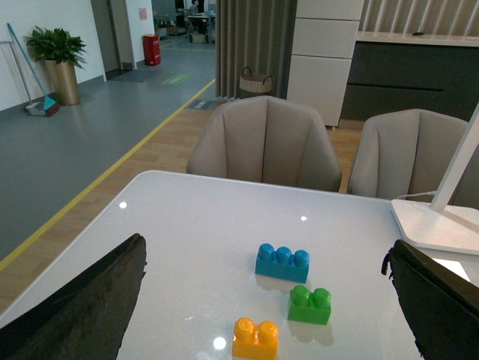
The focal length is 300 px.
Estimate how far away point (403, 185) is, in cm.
89.3
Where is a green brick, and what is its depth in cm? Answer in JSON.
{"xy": [310, 306], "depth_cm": 45.1}
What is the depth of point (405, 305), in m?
0.092
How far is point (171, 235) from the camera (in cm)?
65.1
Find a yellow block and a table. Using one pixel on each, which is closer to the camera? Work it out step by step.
Yellow block: pixel (255, 337), depth: about 39.9 cm
Table: pixel (194, 248), depth: about 61.7 cm
Depths: 39.9 < 61.7
Closer to the camera: yellow block
